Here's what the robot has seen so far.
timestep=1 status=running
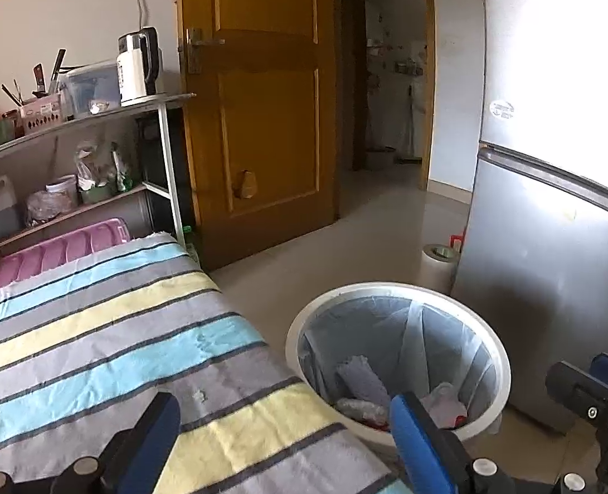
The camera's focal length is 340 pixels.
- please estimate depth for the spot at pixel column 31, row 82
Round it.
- From the viewpoint of this photo, the spot at pixel column 31, row 82 is 0.8 metres away.
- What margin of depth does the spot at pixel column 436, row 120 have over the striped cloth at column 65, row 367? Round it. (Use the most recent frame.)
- Relative to the striped cloth at column 65, row 367, the spot at pixel column 436, row 120 is further back by 2.1 metres.
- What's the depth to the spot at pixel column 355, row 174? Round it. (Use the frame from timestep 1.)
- Relative to the camera, the spot at pixel column 355, row 174 sits at a depth of 2.9 metres.
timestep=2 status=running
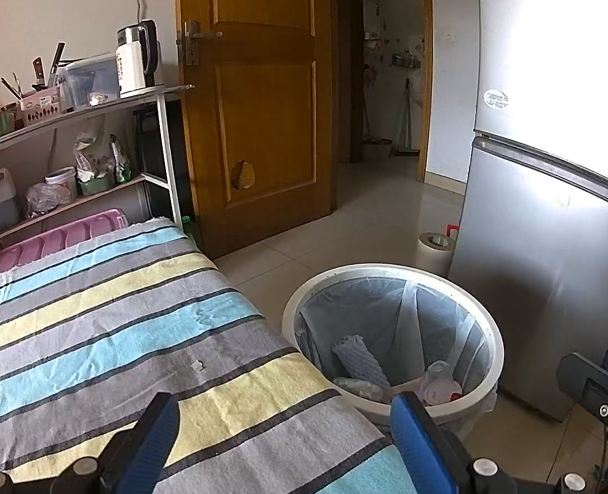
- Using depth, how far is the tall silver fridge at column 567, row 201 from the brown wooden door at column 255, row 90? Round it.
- The estimated distance from the brown wooden door at column 255, row 90 to the tall silver fridge at column 567, row 201 is 1.2 metres.
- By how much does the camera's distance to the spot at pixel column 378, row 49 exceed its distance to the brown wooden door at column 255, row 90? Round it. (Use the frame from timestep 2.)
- The depth of the spot at pixel column 378, row 49 minus the depth of the brown wooden door at column 255, row 90 comes out to 1.7 metres.
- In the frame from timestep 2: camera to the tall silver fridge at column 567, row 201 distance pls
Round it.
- The distance between the lens and the tall silver fridge at column 567, row 201 is 0.5 metres.
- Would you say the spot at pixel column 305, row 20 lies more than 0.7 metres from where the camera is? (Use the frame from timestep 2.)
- Yes
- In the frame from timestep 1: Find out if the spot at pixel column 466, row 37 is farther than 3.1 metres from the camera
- No
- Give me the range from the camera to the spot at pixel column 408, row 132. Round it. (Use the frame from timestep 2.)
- Looking through the camera, the spot at pixel column 408, row 132 is about 3.6 metres away.
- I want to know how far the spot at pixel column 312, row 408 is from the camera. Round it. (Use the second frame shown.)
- The depth of the spot at pixel column 312, row 408 is 0.2 metres.
